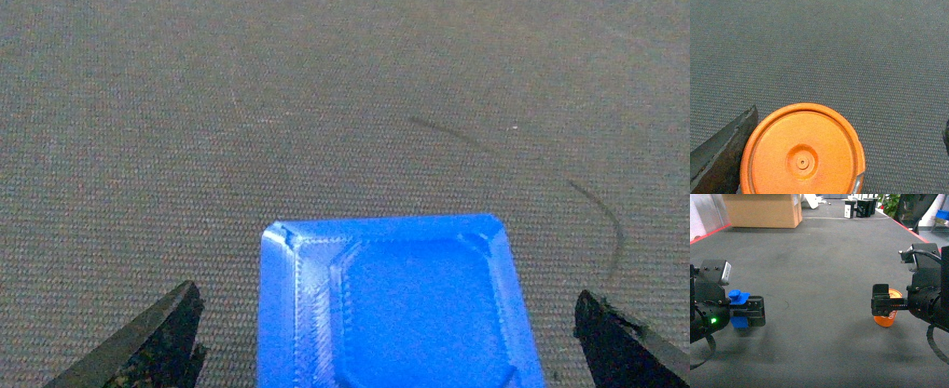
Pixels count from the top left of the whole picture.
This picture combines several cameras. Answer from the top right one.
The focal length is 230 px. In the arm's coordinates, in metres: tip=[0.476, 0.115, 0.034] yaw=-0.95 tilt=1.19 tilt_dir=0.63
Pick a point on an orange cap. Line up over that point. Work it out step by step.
Orange cap: at (802, 158)
Going straight down, the gripper lands at: (842, 160)
Gap right in the image ≈ -0.017 m
Gap up in the image ≈ -0.020 m
Image right, in the arm's axes = (cos(yaw), sin(yaw)) = (cos(-0.95), sin(-0.95)) = (0.582, -0.813)
Image up, in the arm's axes = (-sin(yaw), cos(yaw)) = (0.813, 0.582)
Move = gap right × image right + gap up × image up = -0.017 × (0.582, -0.813) + (-0.020) × (0.813, 0.582) = (-0.026, 0.002) m
Goal = tip + move = (0.476, 0.115) + (-0.026, 0.002) = (0.450, 0.117) m
Distance to move = √((-0.026)² + 0.002²) = 0.026 m
Already lined up (within 0.02 m)? 0.026 ≥ 0.02, so no
